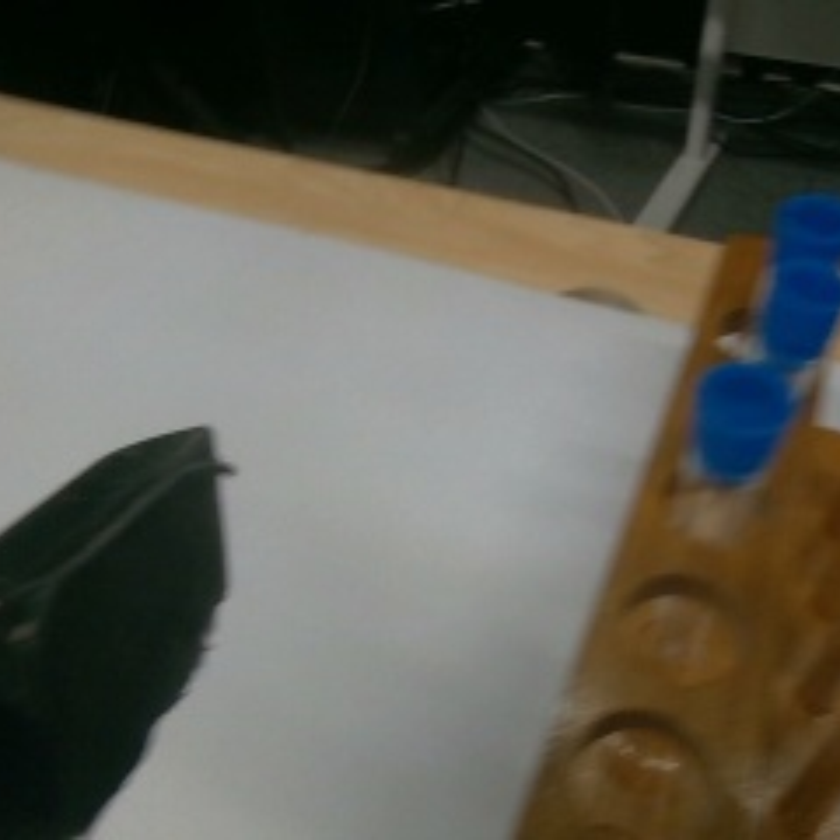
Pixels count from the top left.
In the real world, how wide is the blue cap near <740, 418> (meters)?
0.015 meters

